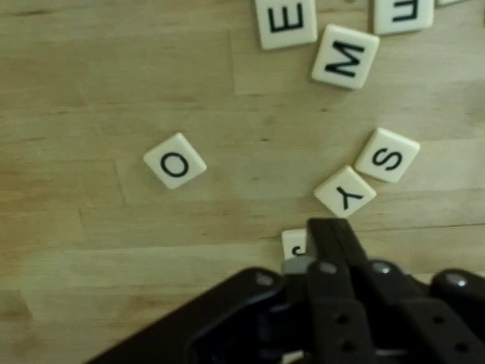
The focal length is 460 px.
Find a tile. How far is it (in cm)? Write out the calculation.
Location: (174, 161)
Edges: (161, 143), (189, 180)
Size in pixels = √((189 − 161)² + (180 − 143)²) = 46 px
True size ≈ 1.9 cm
Distance = focal length × true size ÷ size in pixels = 460 × 1.9 ÷ 46 = 19.0 cm
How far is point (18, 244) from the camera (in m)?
0.21
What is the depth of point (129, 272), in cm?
22.0
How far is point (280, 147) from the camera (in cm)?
18.1
